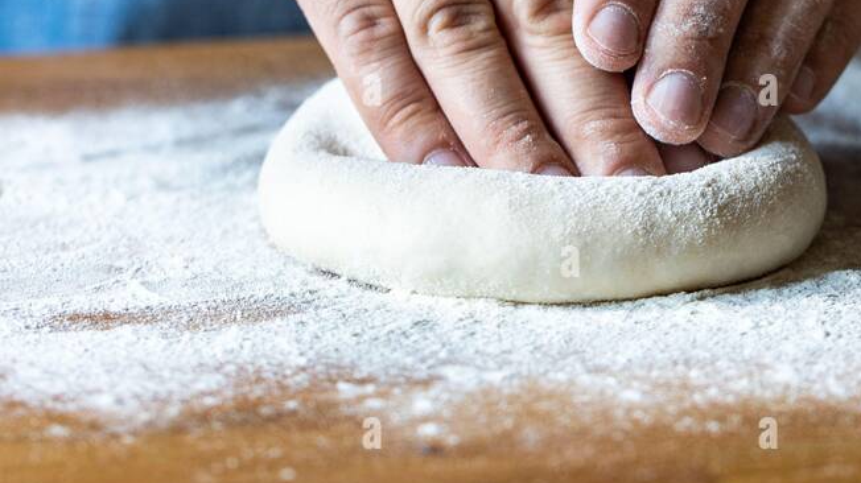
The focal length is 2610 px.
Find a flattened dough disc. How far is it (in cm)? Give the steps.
Location: (530, 219)
Edges: (259, 202), (815, 230)
Size in pixels = √((815 − 259)² + (230 − 202)²) = 557 px
Physical size ≈ 16.5 cm
Distance = focal length × physical size ÷ size in pixels = 2610 × 16.5 ÷ 557 = 77.3 cm
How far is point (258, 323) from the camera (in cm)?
75.6
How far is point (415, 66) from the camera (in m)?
0.820
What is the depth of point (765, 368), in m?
0.724
